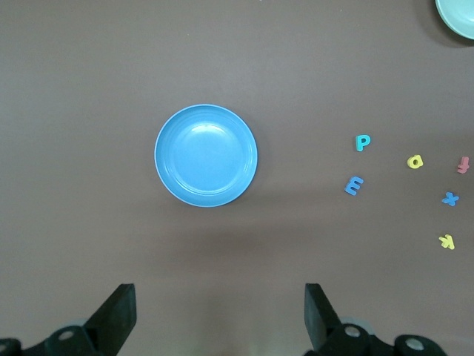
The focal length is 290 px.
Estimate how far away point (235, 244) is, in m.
0.608
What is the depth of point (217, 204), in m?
0.568
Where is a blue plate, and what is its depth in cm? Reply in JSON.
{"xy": [204, 147], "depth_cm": 56.8}
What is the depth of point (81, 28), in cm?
53.5
